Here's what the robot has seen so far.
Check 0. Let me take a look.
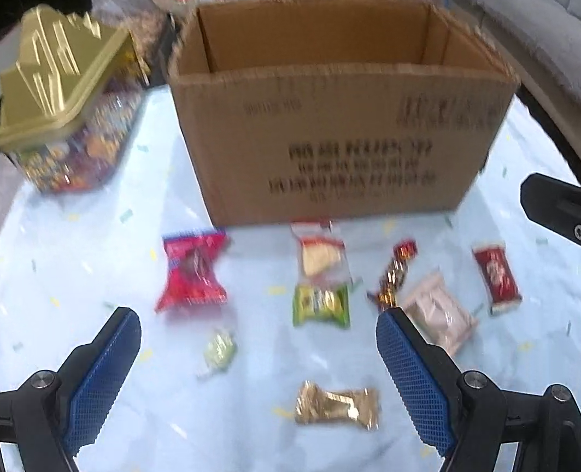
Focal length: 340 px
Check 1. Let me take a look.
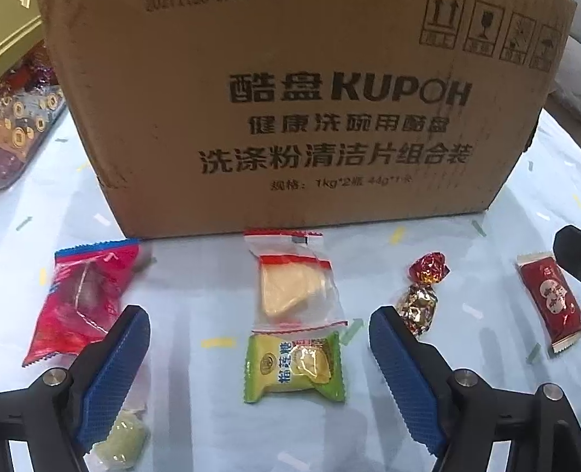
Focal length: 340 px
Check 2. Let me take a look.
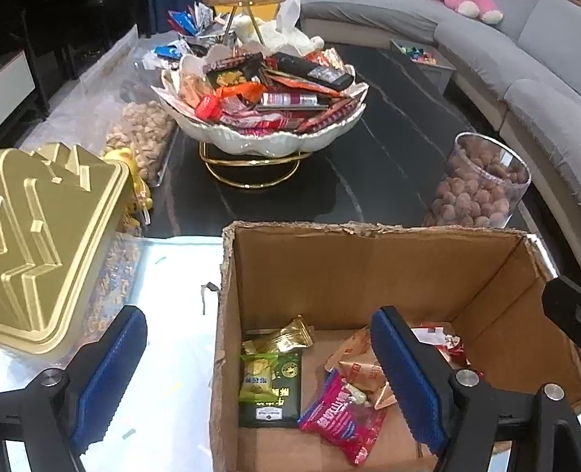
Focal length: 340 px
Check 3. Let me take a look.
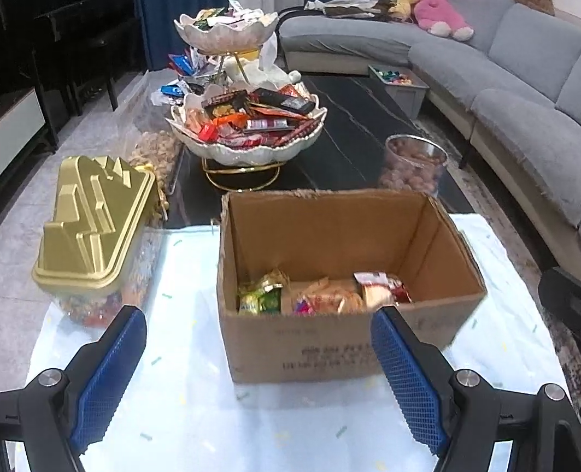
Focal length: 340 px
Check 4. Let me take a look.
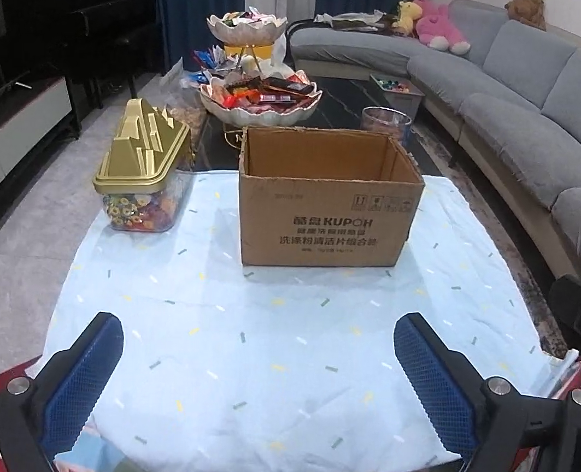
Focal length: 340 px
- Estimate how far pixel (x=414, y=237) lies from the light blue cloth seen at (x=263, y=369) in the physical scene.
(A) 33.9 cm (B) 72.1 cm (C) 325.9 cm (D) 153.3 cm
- (A)
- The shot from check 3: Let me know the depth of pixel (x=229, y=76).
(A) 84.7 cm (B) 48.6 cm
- (A)
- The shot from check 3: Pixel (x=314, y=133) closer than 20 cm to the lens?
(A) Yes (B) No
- (B)
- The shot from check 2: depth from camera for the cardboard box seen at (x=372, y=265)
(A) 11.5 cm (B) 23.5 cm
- (B)
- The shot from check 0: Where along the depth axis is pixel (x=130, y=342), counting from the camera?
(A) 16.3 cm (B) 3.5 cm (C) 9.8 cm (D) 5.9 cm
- (C)
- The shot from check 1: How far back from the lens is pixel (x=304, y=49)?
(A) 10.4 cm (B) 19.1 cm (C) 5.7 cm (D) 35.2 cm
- (A)
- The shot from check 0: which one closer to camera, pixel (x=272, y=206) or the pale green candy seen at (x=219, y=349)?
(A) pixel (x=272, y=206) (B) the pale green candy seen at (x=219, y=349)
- (B)
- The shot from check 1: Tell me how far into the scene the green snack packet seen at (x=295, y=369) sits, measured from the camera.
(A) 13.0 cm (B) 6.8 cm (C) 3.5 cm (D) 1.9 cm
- (A)
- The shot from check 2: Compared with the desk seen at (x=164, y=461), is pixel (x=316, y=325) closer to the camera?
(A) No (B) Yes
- (A)
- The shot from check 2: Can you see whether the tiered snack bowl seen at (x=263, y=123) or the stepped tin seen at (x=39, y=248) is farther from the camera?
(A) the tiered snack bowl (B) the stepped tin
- (A)
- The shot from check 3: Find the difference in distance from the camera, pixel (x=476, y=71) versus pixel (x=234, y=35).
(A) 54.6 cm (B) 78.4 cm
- (B)
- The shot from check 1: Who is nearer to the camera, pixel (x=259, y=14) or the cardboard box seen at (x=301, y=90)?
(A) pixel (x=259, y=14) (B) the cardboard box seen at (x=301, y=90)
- (A)
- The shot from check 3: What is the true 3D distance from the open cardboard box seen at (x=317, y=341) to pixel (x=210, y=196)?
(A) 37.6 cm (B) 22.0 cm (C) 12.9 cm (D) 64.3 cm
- (A)
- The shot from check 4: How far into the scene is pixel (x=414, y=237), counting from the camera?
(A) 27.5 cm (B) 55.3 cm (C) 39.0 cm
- (B)
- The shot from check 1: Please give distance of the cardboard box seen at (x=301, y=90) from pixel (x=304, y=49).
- 1.7 cm
